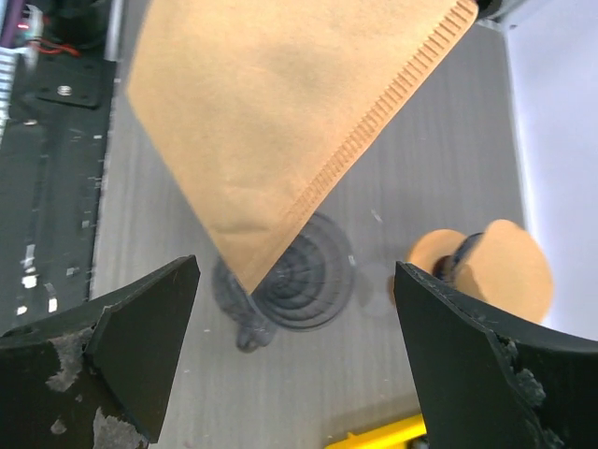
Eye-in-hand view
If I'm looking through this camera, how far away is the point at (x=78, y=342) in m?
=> Relative to the camera, the point at (x=78, y=342) sits at a depth of 0.071 metres.
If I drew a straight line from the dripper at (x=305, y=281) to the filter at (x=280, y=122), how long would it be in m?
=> A string stretched from the dripper at (x=305, y=281) to the filter at (x=280, y=122) would measure 0.262 metres.
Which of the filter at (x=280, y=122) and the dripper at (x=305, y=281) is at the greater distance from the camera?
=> Comparing the dripper at (x=305, y=281) and the filter at (x=280, y=122), the more distant object is the dripper.
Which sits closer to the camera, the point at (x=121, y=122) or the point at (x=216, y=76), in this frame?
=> In this photo, of the point at (x=121, y=122) and the point at (x=216, y=76), the one closer to the camera is the point at (x=216, y=76).
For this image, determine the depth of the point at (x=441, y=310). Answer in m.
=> The point at (x=441, y=310) lies at roughly 0.100 metres from the camera.
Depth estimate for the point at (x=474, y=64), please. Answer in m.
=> From where the picture was taken, the point at (x=474, y=64) is about 0.710 metres away.
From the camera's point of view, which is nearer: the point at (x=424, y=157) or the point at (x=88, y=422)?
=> Looking at the point at (x=424, y=157) and the point at (x=88, y=422), the camera sits closer to the point at (x=88, y=422).
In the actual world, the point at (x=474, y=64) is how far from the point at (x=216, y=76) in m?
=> Going straight from the point at (x=474, y=64) to the point at (x=216, y=76) covers 0.741 metres.
